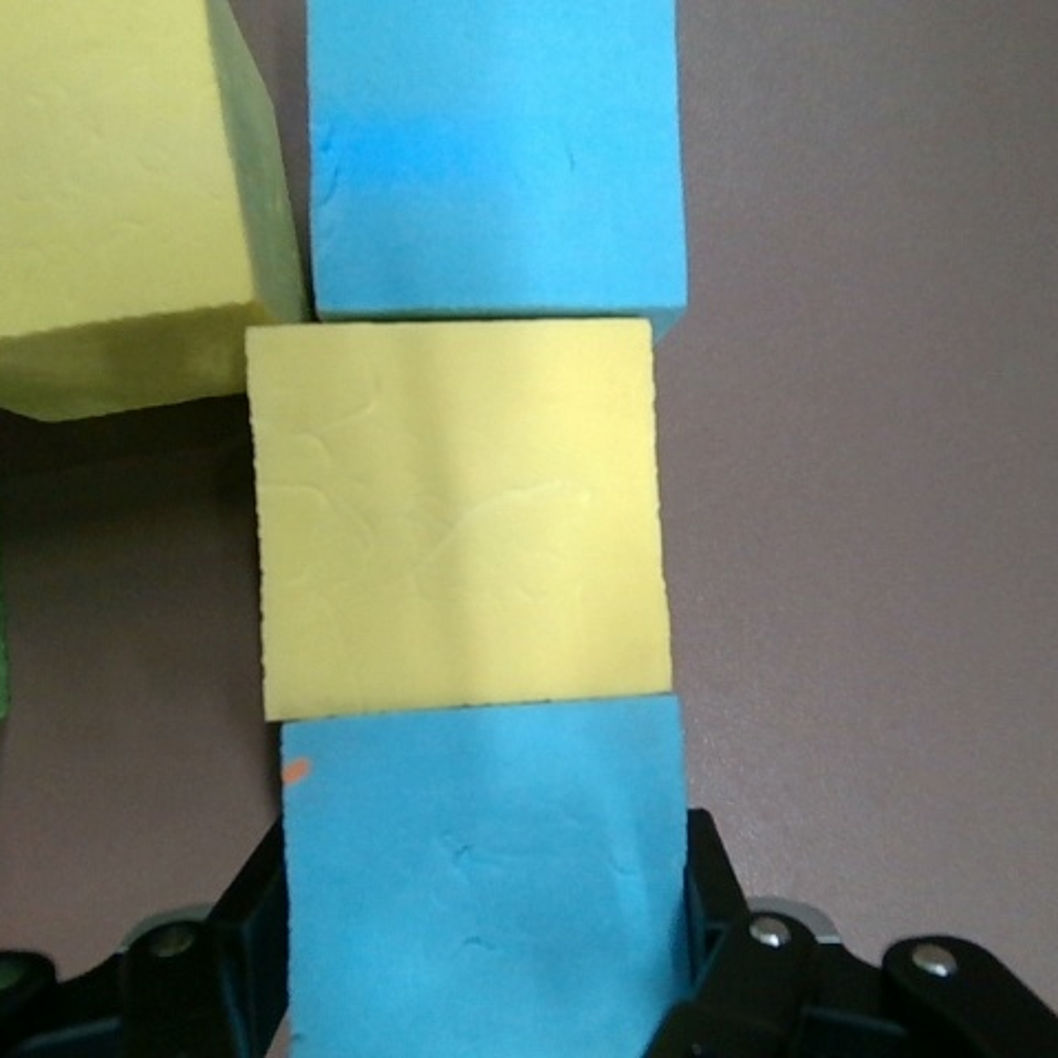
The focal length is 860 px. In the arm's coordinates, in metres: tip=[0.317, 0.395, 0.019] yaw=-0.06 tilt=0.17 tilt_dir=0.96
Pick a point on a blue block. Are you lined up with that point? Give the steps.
Blue block: pixel (481, 849)
Where the gripper would land: (495, 842)
Error right in the image ≈ -0.003 m
Error up in the image ≈ 0.012 m
Image right, in the arm's axes = (cos(yaw), sin(yaw)) = (cos(-0.06), sin(-0.06)) = (0.998, -0.060)
Image up, in the arm's axes = (-sin(yaw), cos(yaw)) = (0.060, 0.998)
Move = error right × image right + error up × image up = -0.003 × (0.998, -0.060) + 0.012 × (0.060, 0.998) = (-0.002, 0.012) m
New position = tip + move = (0.317, 0.395) + (-0.002, 0.012) = (0.315, 0.407) m
Length of the move = √((-0.002)² + 0.012²) = 0.012 m
Lined up (within 0.02 m)? 0.012 < 0.02, so yes
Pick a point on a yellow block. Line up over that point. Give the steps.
Yellow block: pixel (459, 519)
Where the gripper would land: (495, 842)
Error right in the image ≈ -0.006 m
Error up in the image ≈ 0.062 m
Image right, in the arm's axes = (cos(yaw), sin(yaw)) = (cos(-0.06), sin(-0.06)) = (0.998, -0.060)
Image up, in the arm's axes = (-sin(yaw), cos(yaw)) = (0.060, 0.998)
Move = error right × image right + error up × image up = -0.006 × (0.998, -0.060) + 0.062 × (0.060, 0.998) = (-0.002, 0.062) m
New position = tip + move = (0.317, 0.395) + (-0.002, 0.062) = (0.315, 0.457) m
Length of the move = √((-0.002)² + 0.062²) = 0.062 m
Lined up already (within 0.02 m)? 0.062 ≥ 0.02, so no
